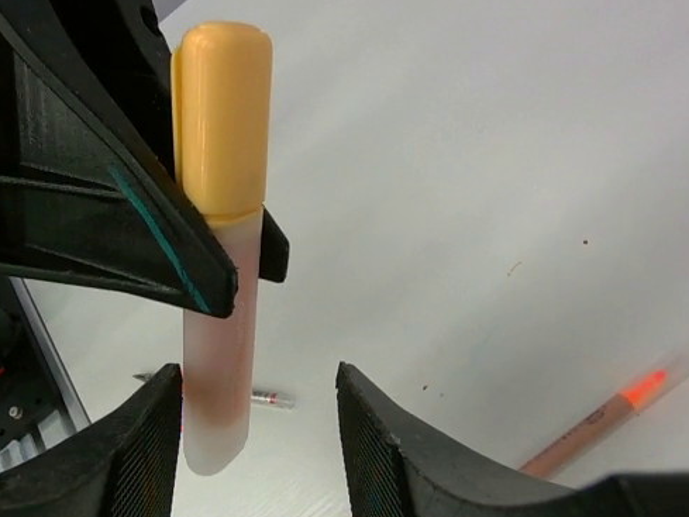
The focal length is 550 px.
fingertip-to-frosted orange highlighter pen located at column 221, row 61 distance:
80 millimetres
